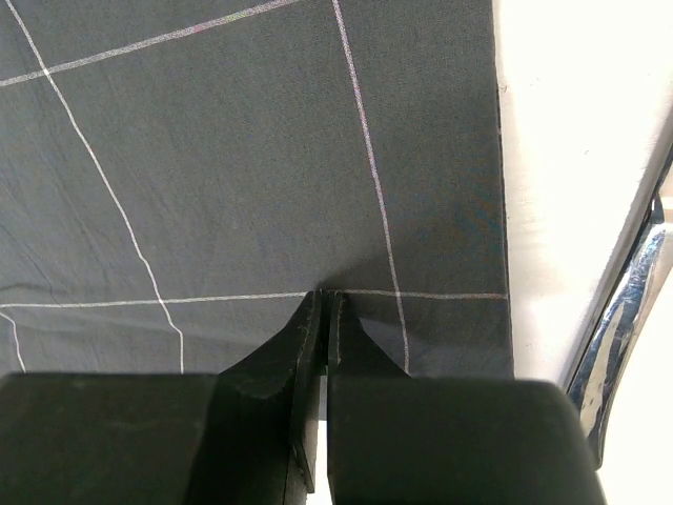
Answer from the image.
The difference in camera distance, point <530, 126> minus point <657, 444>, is -1.6 inches.
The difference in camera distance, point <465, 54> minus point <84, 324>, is -3.3 inches.
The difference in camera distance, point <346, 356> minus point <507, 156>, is -0.8 inches.
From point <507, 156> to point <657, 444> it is 4.7 inches.
